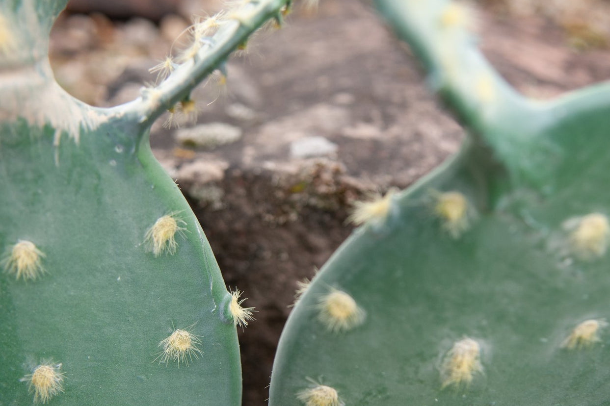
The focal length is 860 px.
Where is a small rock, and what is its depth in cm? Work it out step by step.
Position in the image: (208, 135)
Endpoints: (175, 138), (240, 133)
Apparent size = sqrt((240 - 175)^2 + (138 - 133)^2) = 65 px
True size ≈ 2.3 cm
Distance from the camera = focal length * true size / apparent size = 860 * 2.3 / 65 = 30.4 cm
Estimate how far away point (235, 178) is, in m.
0.271
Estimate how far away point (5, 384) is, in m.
0.187
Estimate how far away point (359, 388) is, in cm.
18.2
